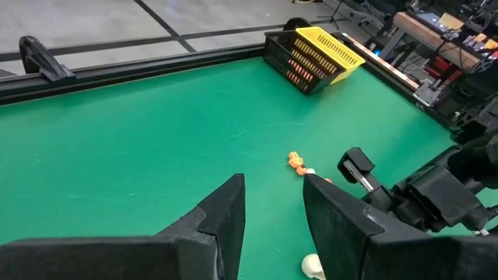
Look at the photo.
Depth of the black basket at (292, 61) from the viewer (centimetres)? Answer in a sentence.
It's about 47.8cm away.
The black basket: lateral and vertical shift needed to align the TCP (centimetres)? Answer in a sentence.
Go 6.7cm to the right and 3.6cm up.
